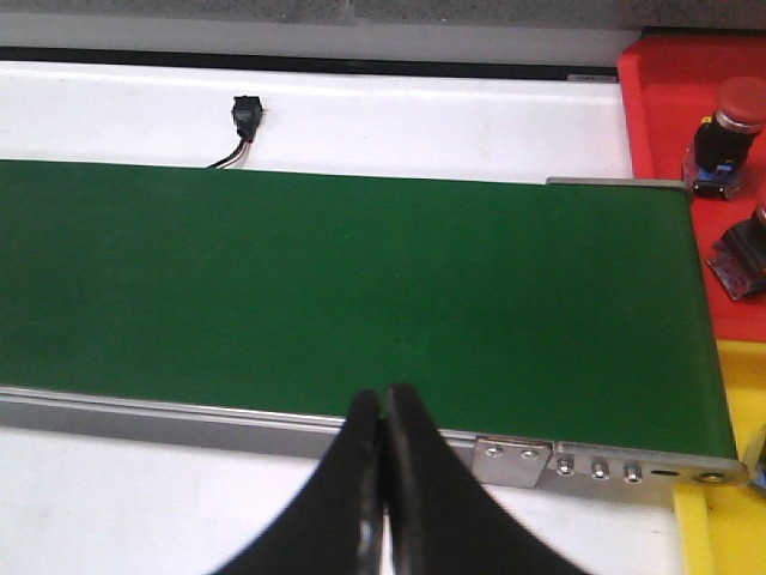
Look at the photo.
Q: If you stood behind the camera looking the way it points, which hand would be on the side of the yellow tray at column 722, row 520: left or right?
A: right
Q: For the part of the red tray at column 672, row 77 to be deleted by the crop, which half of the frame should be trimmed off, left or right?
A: right
